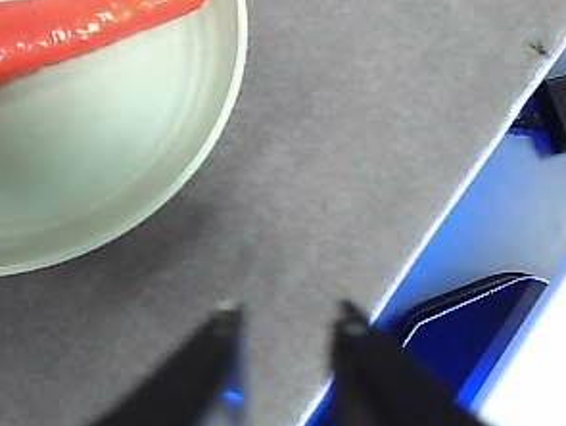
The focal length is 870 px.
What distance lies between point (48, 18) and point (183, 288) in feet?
0.389

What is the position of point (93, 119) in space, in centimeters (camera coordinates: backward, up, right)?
(-35.2, 3.8, -7.7)

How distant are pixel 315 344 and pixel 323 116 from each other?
0.307 ft

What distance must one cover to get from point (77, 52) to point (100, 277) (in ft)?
0.298

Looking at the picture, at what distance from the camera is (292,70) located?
0.365 meters

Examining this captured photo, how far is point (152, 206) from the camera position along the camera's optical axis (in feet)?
1.100

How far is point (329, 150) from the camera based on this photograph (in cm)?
35.7

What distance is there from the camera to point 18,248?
332 millimetres

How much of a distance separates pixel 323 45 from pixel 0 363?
0.181 metres

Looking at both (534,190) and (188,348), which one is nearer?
(188,348)

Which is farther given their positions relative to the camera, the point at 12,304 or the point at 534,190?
the point at 534,190

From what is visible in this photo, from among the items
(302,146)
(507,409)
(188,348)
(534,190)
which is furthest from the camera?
(534,190)

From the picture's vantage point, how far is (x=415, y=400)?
99mm

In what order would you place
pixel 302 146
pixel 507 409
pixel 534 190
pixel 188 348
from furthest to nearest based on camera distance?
1. pixel 534 190
2. pixel 302 146
3. pixel 507 409
4. pixel 188 348

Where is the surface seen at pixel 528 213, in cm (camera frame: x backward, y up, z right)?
(-121.5, -0.1, 34.2)

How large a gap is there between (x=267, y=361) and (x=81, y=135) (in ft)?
0.382

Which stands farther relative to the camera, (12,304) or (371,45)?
(371,45)

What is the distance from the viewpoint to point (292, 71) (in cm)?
36.5

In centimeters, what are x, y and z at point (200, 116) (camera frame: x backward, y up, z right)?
(-34.9, 3.9, -3.3)

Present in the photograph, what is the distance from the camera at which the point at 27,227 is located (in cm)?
34.0

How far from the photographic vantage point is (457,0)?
0.376 meters

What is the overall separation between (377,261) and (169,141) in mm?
96

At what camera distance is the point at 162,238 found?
1.133 feet
